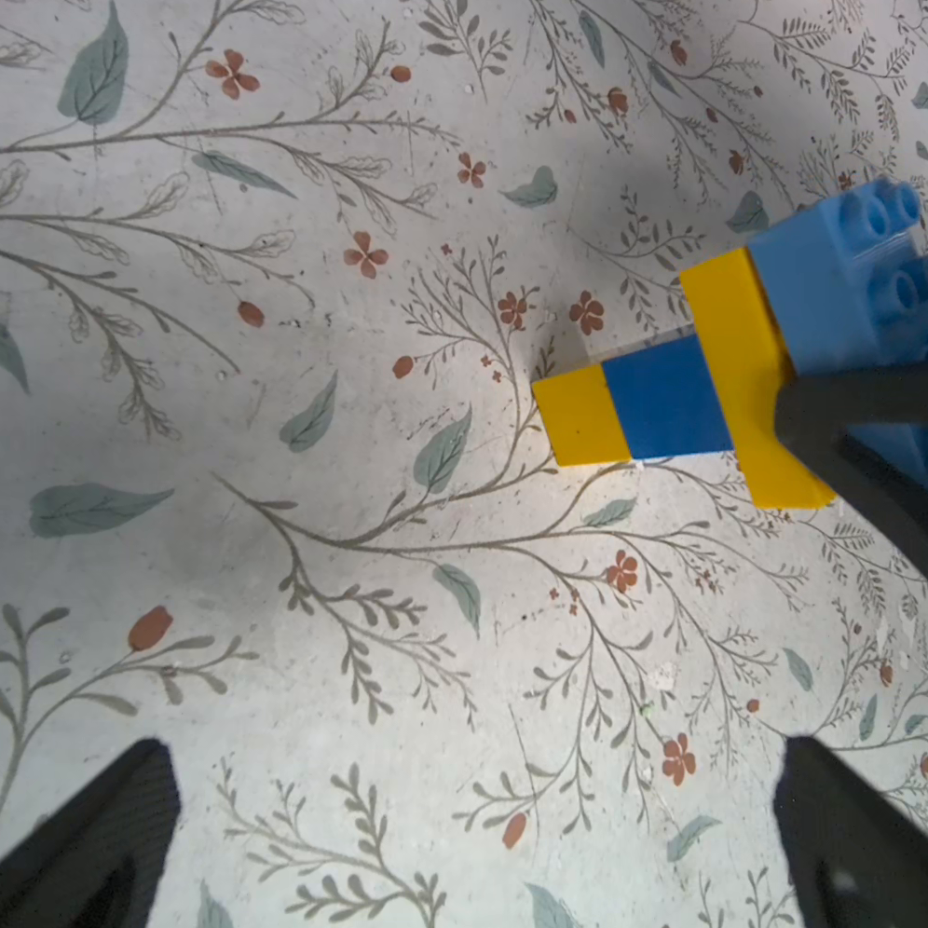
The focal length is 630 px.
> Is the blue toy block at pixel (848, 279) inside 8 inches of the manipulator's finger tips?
Yep
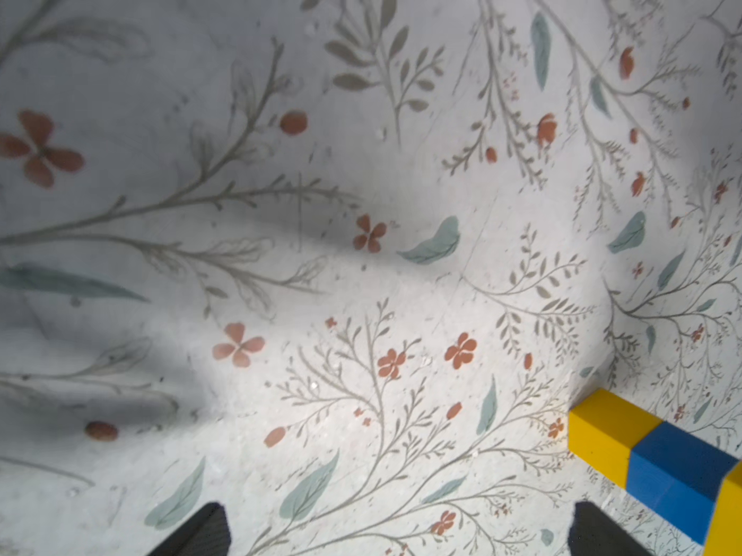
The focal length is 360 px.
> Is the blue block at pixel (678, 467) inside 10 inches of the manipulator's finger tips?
Yep
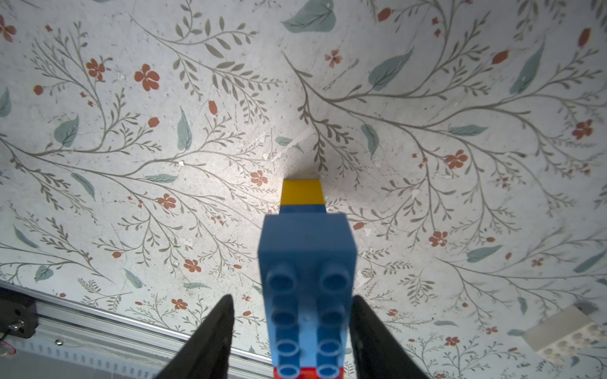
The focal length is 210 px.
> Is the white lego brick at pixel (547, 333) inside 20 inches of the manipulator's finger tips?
Yep
